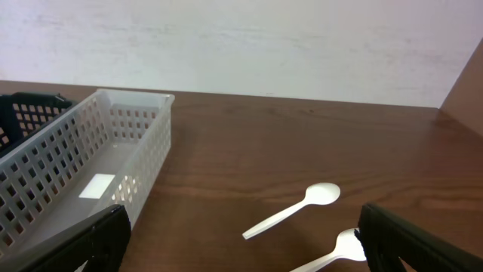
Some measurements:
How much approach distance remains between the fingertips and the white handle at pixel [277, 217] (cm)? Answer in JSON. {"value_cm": 16.2}
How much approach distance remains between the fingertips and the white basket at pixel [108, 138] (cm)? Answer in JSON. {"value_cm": 28.7}
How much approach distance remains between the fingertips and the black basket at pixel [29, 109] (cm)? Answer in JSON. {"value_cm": 25.9}
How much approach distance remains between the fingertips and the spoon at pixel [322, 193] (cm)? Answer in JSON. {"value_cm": 20.8}
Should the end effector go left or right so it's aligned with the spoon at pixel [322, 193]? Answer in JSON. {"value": "right"}
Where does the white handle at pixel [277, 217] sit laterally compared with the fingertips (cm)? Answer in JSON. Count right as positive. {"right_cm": 4.6}
